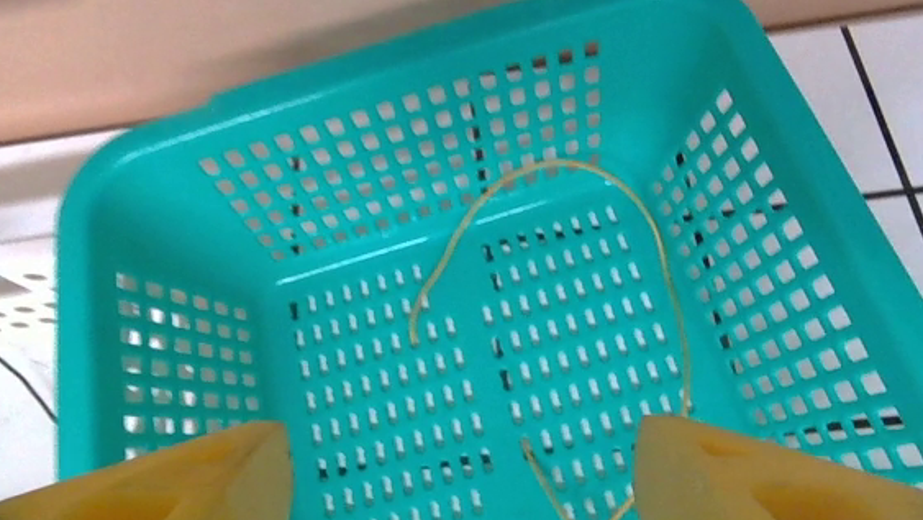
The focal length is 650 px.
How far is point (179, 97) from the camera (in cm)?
37.3
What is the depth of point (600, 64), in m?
0.26
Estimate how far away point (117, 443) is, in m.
0.21
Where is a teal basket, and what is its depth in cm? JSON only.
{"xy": [415, 158], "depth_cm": 28.0}
